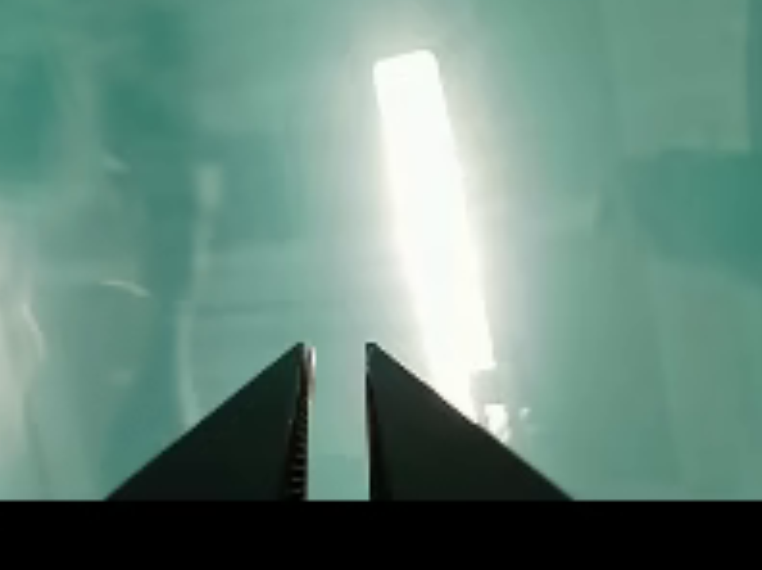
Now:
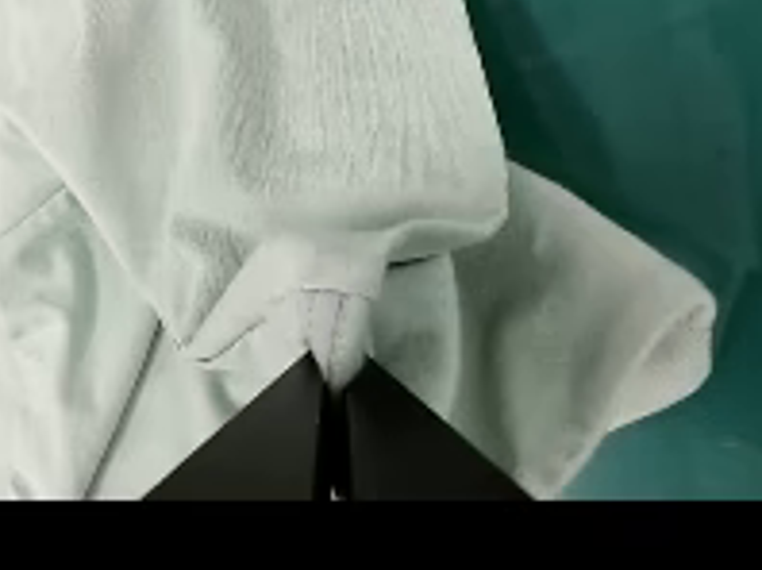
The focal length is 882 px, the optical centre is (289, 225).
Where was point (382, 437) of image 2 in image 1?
on the gripper
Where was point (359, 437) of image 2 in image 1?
on the gripper
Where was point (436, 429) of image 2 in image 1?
on the gripper
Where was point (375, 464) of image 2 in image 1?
on the gripper
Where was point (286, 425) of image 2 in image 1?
on the gripper
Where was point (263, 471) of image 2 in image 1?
on the gripper
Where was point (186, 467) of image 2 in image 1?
on the gripper
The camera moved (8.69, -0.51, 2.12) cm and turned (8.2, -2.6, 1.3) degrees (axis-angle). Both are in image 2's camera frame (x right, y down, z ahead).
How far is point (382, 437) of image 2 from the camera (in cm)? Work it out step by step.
Match in image 1: it moves with the camera, so can't triangulate
Depth: about 12.4 cm
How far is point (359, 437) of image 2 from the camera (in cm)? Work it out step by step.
Match in image 1: it moves with the camera, so can't triangulate
Depth: about 12.7 cm
